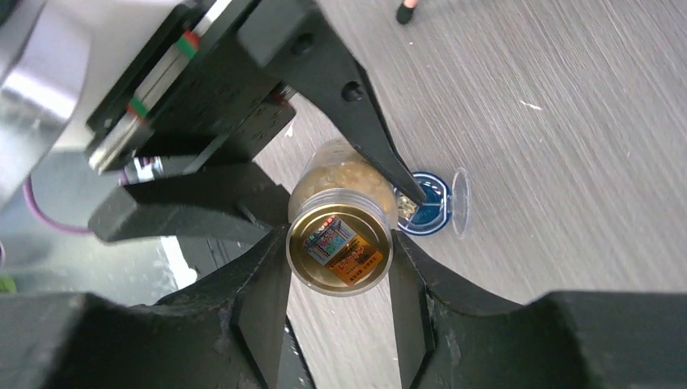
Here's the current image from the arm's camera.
What's the lateral misalignment of the bottle @ x=342, y=203 relative to the jaws? [centimeters] Leave out the unit. Count left as positive.
=> -0.2
